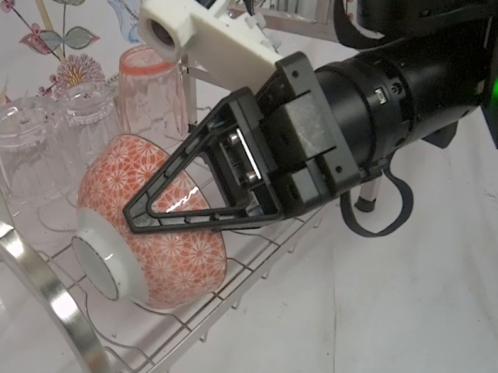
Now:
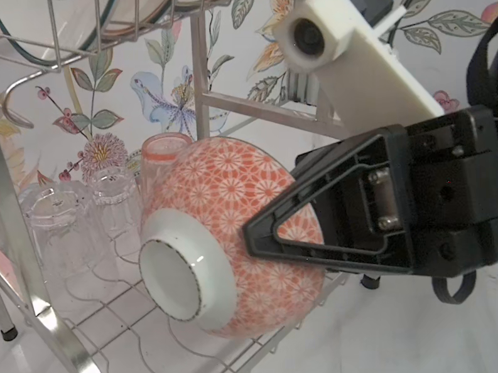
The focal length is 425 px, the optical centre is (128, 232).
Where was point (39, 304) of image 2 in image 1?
[1, 228]
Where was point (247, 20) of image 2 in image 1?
out of view
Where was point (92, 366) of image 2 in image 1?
[64, 296]
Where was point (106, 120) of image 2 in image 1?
[80, 38]
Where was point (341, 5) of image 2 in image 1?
moved
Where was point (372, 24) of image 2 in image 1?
moved
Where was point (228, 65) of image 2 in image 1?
out of view
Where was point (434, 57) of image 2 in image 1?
out of view
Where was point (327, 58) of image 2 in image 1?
moved
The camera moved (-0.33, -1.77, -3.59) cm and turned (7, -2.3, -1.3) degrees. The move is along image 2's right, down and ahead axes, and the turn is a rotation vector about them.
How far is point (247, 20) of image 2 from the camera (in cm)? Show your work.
In image 1: out of view, so can't triangulate
Depth ≈ 76.0 cm
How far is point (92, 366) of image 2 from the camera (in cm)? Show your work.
In image 1: (64, 296)
Lens distortion: small, but non-square pixels can throw off triangulation
Depth ≈ 23.2 cm
